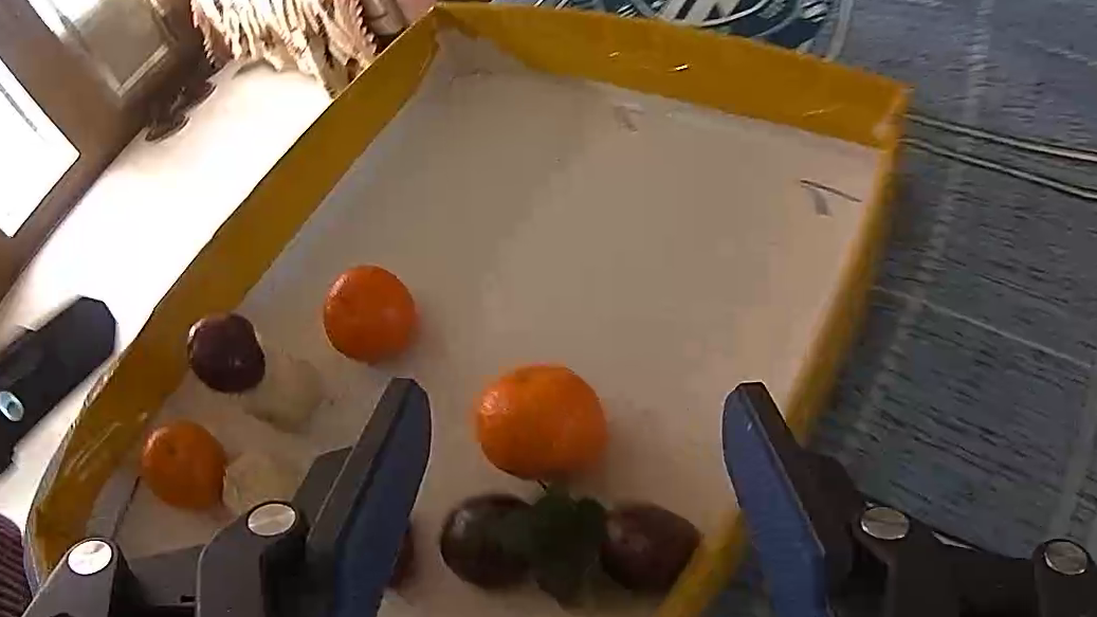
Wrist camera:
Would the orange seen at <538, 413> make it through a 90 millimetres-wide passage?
Yep
